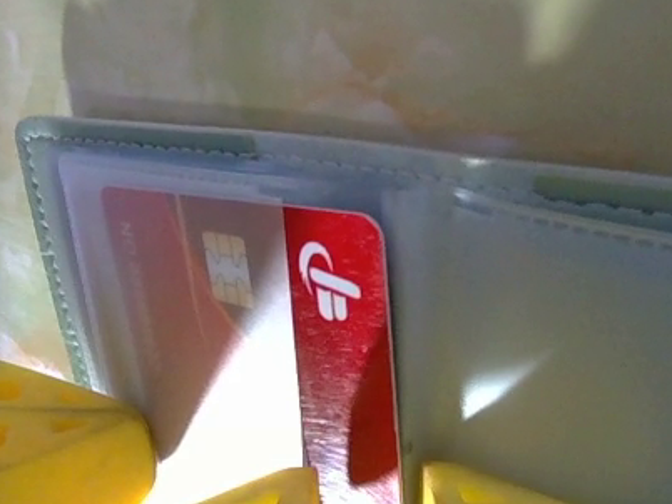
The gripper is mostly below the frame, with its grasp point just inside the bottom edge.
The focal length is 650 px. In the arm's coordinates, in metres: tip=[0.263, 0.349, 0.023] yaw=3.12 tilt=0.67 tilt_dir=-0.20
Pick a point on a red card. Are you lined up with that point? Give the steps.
Red card: at (340, 341)
Spot straight below the gripper: (373, 491)
Gap right in the image ~ -0.005 m
Gap up in the image ~ 0.024 m
Image right, in the arm's axes = (cos(yaw), sin(yaw)) = (cos(3.12), sin(3.12)) = (-1.000, 0.022)
Image up, in the arm's axes = (-sin(yaw), cos(yaw)) = (-0.022, -1.000)
Move = gap right * image right + gap up * image up = -0.005 * (-1.000, 0.022) + 0.024 * (-0.022, -1.000) = (0.004, -0.024) m
Target = tip + move = (0.263, 0.349) + (0.004, -0.024) = (0.267, 0.325) m
Distance to move = sqrt(0.004**2 + (-0.024)**2) = 0.024 m
Lined up (within 0.02 m)? 0.024 >= 0.02, so no
